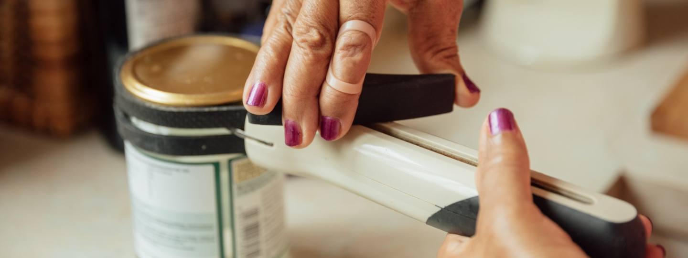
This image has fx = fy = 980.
nearer to lens (the spot at pixel (x=347, y=173) / the spot at pixel (x=681, y=209)): spot at pixel (x=347, y=173)
depth excess of the spot at pixel (x=111, y=5) over the spot at pixel (x=214, y=212) (metres): 0.17
the gold can lid at pixel (x=190, y=71) camera depth (metres): 0.51
true distance the black rubber grip at pixel (x=391, y=98) to the gold can lid at pixel (x=190, y=71) (metres): 0.12
sensor-to-black rubber grip at pixel (x=391, y=98) distance (metres): 0.45
Euclidean the spot at pixel (x=111, y=5)–the spot at pixel (x=347, y=173) (metres): 0.30
